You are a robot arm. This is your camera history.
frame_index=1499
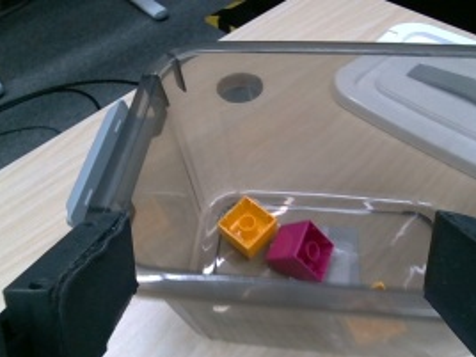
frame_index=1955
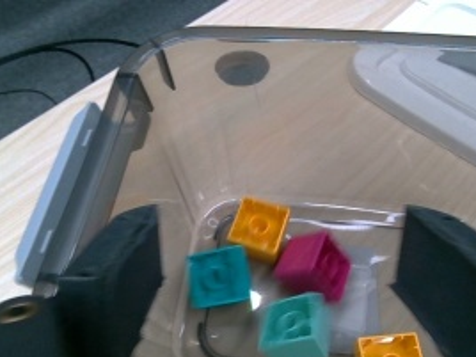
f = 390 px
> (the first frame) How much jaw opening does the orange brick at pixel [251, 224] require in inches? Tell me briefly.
Roughly 1.5 in.
